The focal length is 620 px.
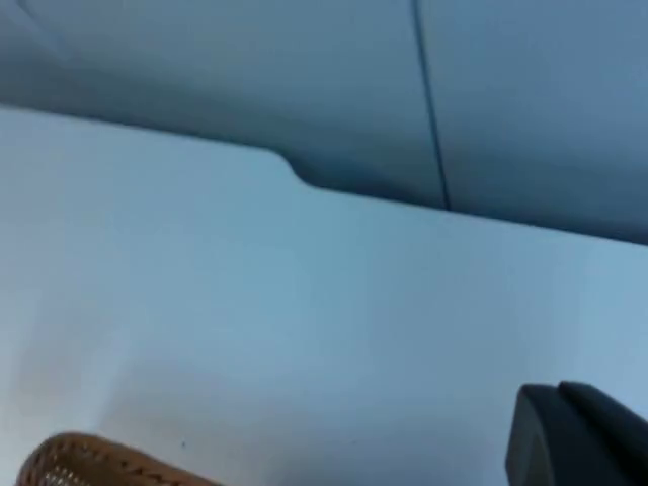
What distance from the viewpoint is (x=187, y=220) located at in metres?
0.592

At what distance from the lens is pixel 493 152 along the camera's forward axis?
1.729ft

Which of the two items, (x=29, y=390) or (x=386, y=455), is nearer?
(x=386, y=455)

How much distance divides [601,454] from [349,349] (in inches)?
16.33

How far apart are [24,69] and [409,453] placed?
0.603 meters

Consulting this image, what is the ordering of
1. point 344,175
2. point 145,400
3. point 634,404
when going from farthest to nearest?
point 344,175 > point 145,400 > point 634,404

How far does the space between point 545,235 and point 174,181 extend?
0.350 metres

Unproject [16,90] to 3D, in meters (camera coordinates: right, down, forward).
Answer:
(-0.384, -0.214, 0.783)

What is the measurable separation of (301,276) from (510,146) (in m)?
0.207

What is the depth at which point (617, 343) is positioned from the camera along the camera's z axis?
17.94 inches

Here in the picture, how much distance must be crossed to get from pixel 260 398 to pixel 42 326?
234mm

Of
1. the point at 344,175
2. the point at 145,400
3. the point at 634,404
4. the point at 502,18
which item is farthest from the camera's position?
the point at 344,175

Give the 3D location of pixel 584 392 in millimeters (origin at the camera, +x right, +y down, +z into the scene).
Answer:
(48, 24, 115)

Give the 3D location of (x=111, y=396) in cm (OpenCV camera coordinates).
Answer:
(-18.4, 11.9, 54.3)

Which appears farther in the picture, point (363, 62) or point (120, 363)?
point (120, 363)

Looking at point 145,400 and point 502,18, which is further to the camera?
point 145,400

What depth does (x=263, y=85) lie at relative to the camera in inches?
22.04

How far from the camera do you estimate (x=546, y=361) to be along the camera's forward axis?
463 mm

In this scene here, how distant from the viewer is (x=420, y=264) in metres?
0.517

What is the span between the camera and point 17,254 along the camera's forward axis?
0.627m

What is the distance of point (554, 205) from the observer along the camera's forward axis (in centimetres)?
57.0

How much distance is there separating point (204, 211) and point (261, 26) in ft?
0.610

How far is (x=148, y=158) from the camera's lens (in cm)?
63.2
